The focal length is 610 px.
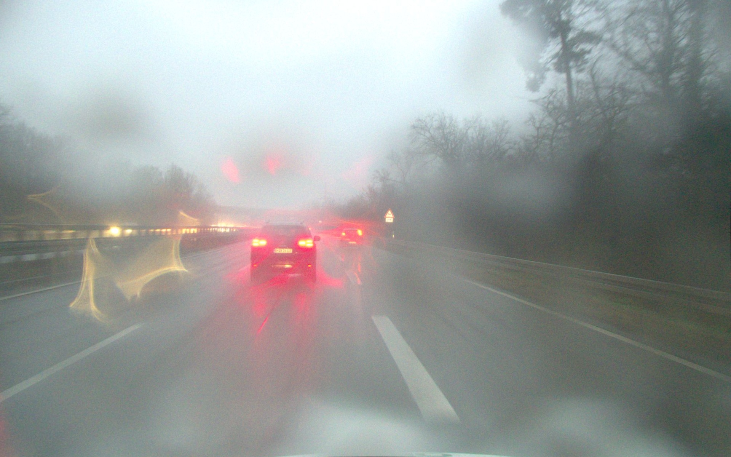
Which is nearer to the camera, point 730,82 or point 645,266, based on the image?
point 730,82

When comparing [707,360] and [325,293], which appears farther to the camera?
[325,293]

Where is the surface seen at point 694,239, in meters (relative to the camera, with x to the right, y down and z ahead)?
(13.25, 0.57, 25.24)

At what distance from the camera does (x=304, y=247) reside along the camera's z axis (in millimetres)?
15857

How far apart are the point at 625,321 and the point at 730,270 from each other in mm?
16628

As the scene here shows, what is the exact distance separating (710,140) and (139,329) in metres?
23.2

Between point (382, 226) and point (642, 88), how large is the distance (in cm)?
2793

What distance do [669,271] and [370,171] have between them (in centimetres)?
2860

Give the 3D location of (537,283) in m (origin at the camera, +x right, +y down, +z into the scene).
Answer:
(4.46, 1.49, 16.47)

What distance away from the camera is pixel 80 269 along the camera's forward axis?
62.5 feet

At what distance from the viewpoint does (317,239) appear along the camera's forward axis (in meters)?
16.0

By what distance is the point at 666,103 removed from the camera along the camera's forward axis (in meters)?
24.5

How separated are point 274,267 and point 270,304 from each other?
2.94 ft

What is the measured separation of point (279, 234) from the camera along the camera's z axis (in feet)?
51.7

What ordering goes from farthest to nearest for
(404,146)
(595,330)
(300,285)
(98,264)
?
(404,146), (98,264), (300,285), (595,330)

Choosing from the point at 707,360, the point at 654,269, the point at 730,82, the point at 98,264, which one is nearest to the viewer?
the point at 707,360

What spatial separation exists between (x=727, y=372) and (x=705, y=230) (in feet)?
65.3

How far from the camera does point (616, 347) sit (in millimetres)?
8620

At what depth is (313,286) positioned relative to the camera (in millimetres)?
15885

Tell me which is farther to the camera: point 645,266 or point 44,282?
point 645,266

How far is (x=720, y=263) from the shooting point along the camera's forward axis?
24303mm

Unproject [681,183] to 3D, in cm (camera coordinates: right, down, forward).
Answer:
(1211, -155, 2400)

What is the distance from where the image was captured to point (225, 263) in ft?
51.1
